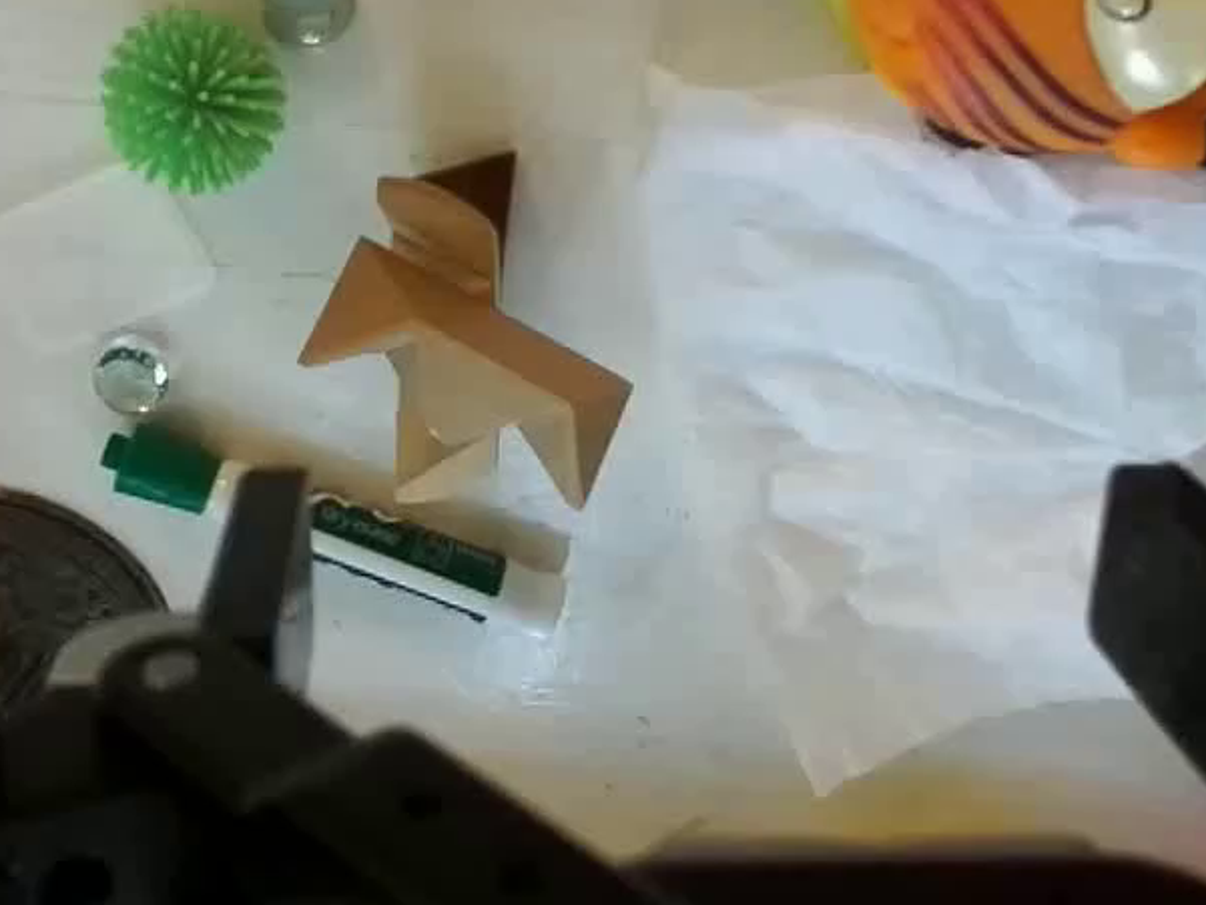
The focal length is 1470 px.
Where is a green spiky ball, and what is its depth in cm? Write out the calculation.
Position in the image: (189, 71)
Endpoints: (106, 64), (273, 138)
Span in pixels = sqrt((273 - 106)**2 + (138 - 64)**2) = 183 px
True span ~ 3.7 cm
Depth = focal length * true span / span in pixels = 1470 * 3.7 / 183 = 29.7 cm
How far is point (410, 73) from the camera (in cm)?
31.6
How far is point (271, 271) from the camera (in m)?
0.35
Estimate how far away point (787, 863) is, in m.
0.10
